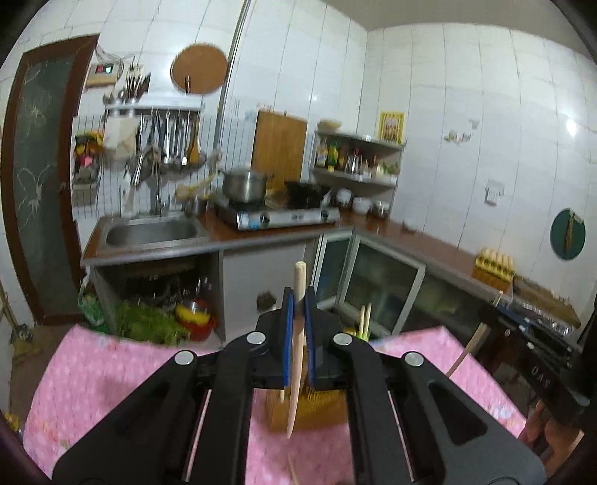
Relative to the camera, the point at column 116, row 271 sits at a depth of 0.74m.
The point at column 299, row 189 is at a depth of 1.39m.
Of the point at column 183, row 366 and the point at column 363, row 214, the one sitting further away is the point at column 363, row 214.
